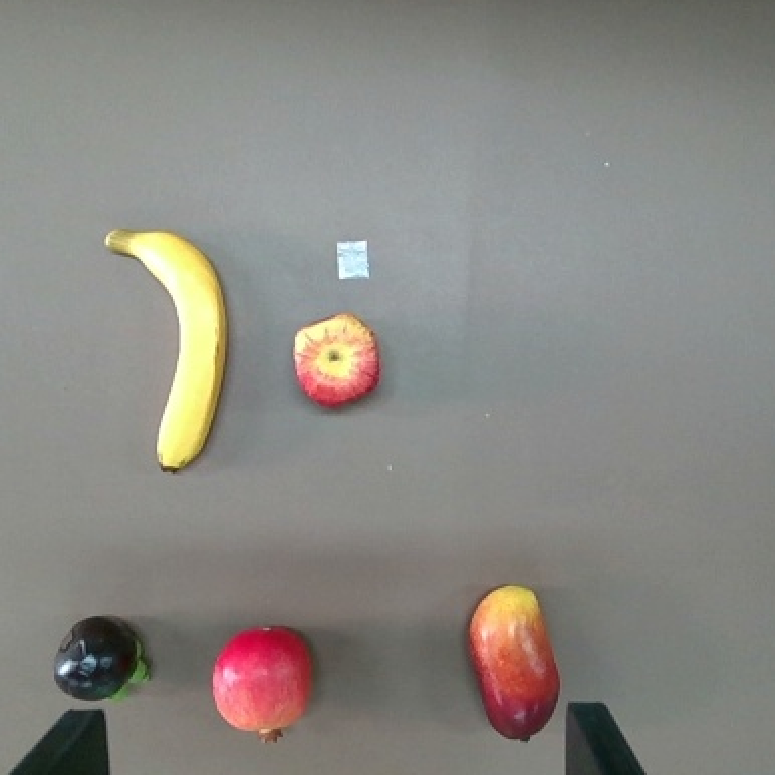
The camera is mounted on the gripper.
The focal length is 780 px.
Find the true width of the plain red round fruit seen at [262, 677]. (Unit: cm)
about 7.3 cm
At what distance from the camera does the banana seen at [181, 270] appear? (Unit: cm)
about 58.8 cm
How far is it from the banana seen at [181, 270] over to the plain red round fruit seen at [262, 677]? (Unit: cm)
about 31.2 cm
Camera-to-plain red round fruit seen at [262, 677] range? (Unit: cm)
about 58.0 cm
